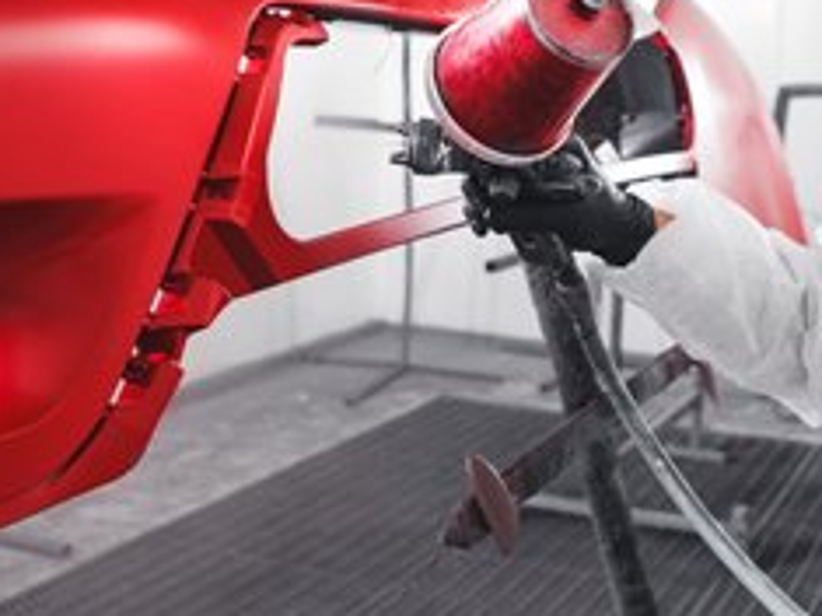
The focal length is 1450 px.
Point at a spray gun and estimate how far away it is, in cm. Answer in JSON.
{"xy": [519, 71], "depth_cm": 93.6}
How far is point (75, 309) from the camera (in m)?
0.97
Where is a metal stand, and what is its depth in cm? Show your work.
Position in the image: (411, 260)
Edge pixels: (400, 33), (400, 379)
Size in the image = 379 - 33 = 346 px
Real size ≈ 80.3 cm
Depth = focal length × real size / size in the image = 1450 × 80.3 / 346 = 336.5 cm
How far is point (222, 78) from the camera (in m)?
1.01
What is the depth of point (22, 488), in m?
0.96
